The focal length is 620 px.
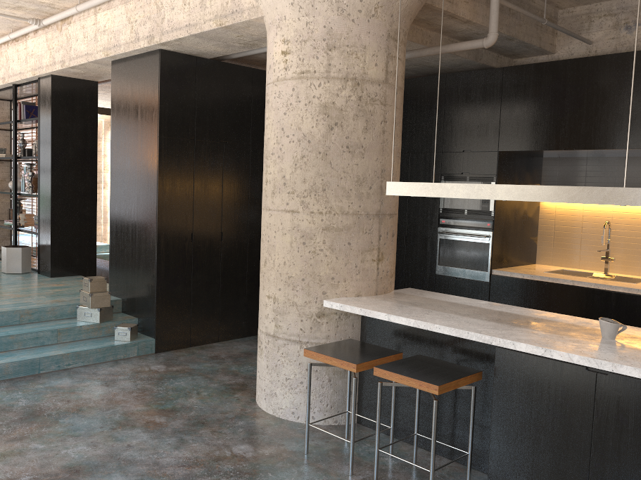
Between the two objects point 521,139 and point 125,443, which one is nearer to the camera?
point 125,443

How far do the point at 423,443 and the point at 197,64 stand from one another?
4275 mm

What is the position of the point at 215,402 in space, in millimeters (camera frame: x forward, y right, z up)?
(4950, -834, -1293)

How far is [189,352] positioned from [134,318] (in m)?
0.69

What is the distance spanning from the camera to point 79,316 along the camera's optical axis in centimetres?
624

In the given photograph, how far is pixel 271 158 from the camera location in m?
4.66

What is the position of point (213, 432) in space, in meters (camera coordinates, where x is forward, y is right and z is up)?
(4.35, -0.75, -1.35)

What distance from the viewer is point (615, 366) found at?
9.86 ft

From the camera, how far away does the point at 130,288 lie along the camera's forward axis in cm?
657

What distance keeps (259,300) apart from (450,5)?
3.07 meters

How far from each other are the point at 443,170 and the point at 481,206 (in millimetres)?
613

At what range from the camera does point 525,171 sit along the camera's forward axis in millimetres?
6865

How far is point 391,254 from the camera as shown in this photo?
477 centimetres

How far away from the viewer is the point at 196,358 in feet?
20.3

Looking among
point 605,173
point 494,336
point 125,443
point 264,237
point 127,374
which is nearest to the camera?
point 494,336

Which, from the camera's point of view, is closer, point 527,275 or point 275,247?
point 275,247

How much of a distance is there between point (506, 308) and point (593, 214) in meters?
3.01

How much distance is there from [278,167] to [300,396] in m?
1.69

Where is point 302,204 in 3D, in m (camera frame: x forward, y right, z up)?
(4.48, -0.13, 0.25)

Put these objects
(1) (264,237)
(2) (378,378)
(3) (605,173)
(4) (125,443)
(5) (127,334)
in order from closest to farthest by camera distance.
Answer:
(4) (125,443) < (2) (378,378) < (1) (264,237) < (5) (127,334) < (3) (605,173)

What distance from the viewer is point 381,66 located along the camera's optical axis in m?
4.46

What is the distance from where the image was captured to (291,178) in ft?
14.8

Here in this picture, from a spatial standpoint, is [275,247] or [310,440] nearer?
[310,440]
